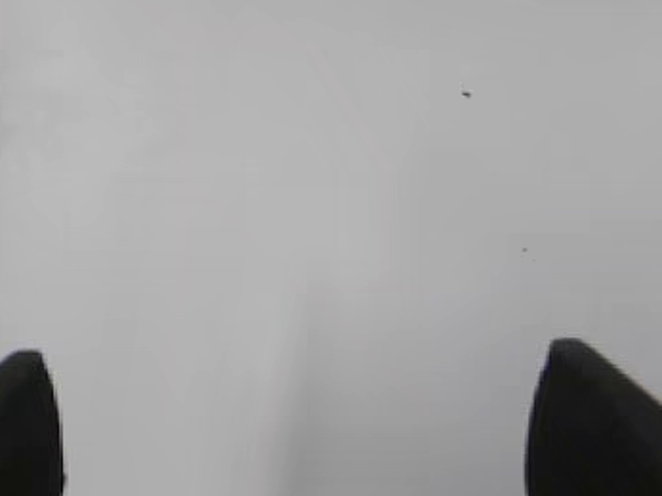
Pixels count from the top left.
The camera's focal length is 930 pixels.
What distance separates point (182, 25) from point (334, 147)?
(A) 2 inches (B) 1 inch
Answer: A
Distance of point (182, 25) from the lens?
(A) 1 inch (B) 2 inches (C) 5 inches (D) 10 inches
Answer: D
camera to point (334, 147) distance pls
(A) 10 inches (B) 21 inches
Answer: A
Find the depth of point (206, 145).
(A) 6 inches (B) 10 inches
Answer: B
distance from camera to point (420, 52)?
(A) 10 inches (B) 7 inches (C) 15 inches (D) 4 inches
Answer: A
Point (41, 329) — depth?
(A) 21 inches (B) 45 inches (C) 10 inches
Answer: C
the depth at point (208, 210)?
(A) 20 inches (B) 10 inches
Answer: B
